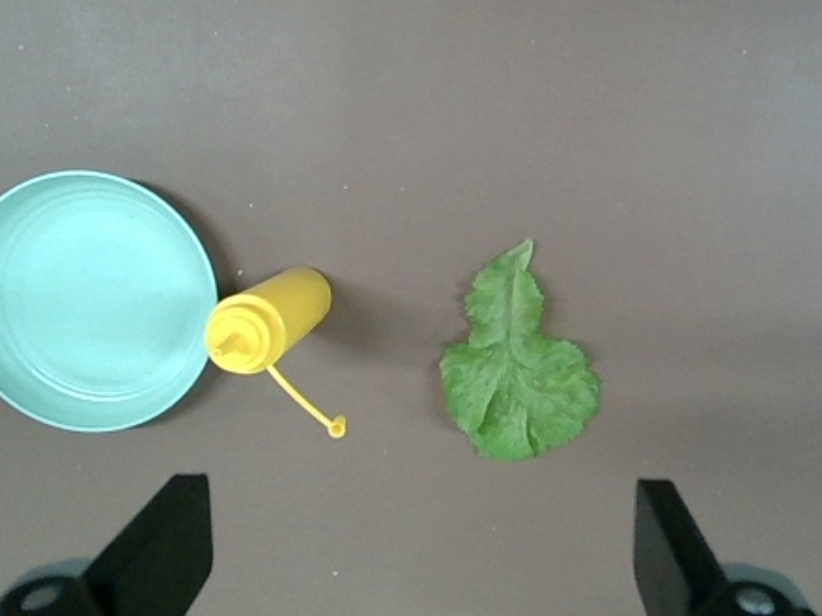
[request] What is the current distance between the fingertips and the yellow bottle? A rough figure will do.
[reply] ~0.27 m
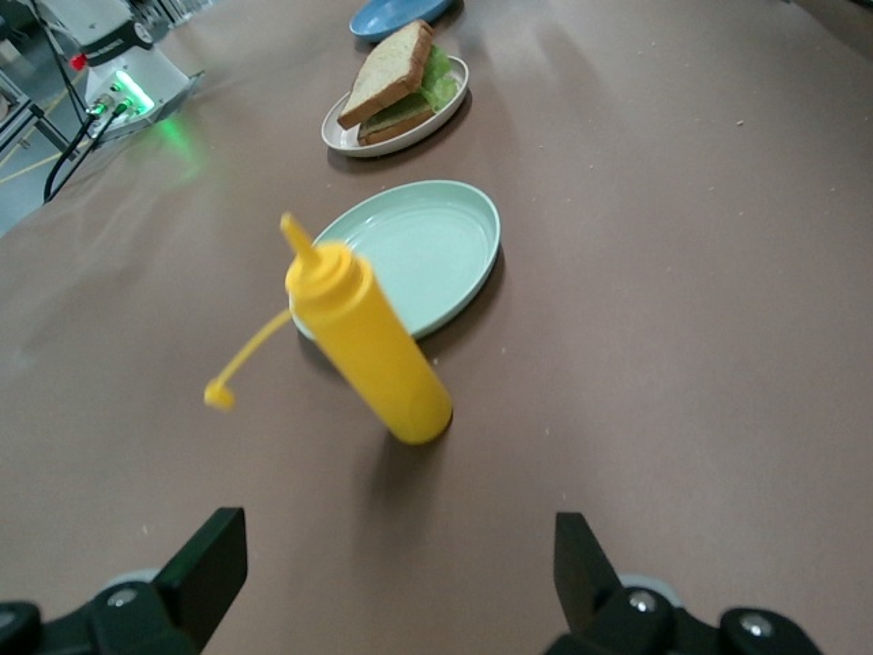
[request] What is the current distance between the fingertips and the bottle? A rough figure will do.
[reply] ~0.12 m
